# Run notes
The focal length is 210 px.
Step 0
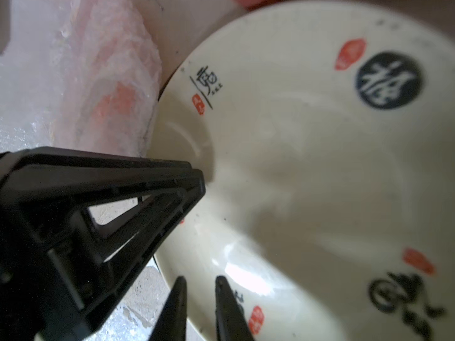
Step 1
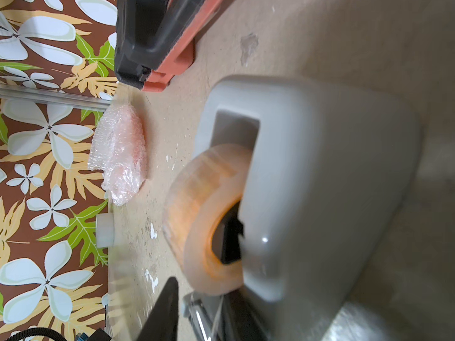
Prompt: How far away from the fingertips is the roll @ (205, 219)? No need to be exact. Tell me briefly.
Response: The roll @ (205, 219) lies roughly 0.05m from the fingertips.

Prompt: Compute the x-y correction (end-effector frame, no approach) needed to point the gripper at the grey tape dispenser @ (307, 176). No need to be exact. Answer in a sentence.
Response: The planar move that aligns the end effector with the grey tape dispenser @ (307, 176) is 0.02m right and 0.06m up.

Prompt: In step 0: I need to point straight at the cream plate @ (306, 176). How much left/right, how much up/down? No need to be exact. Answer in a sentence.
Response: The lateral and vertical move bringing the gripper in line with the cream plate @ (306, 176) is 0.05m right and 0.04m up.

